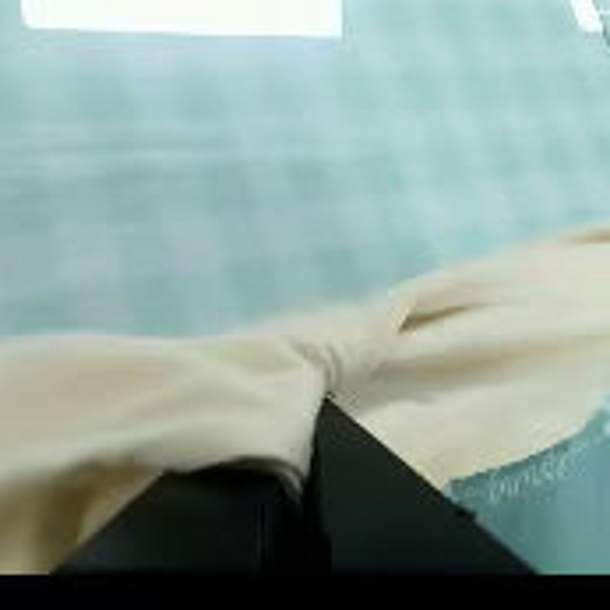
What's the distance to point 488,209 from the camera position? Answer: 76 centimeters
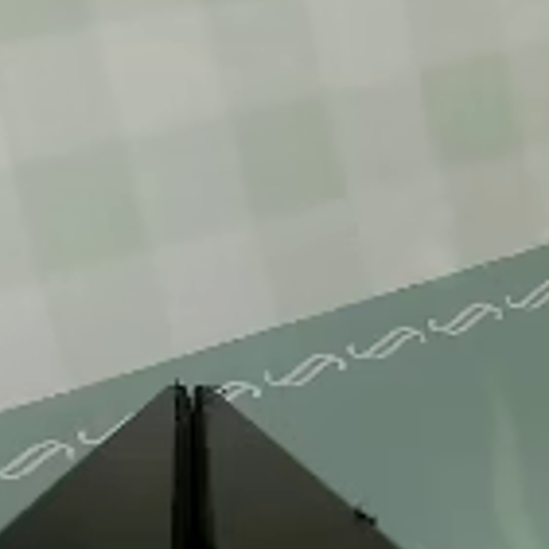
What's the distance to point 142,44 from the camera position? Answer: 32 centimeters
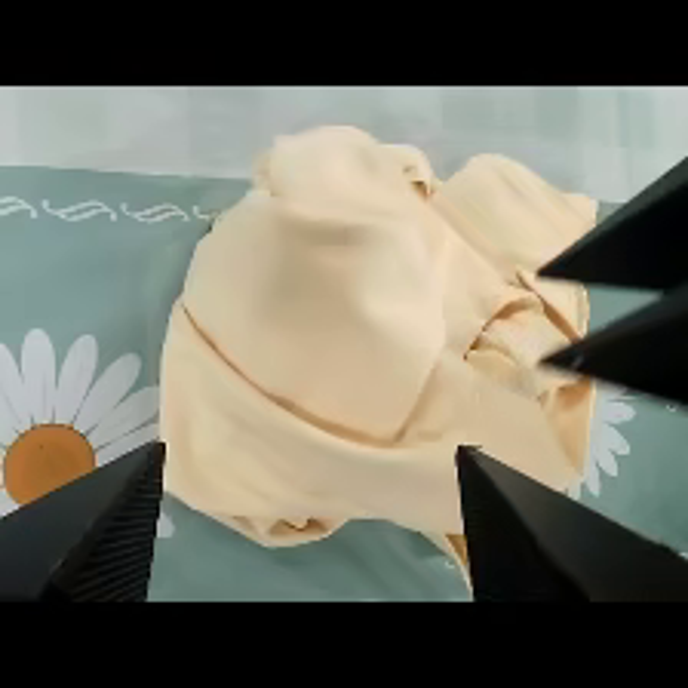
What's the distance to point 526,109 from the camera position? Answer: 47 centimeters
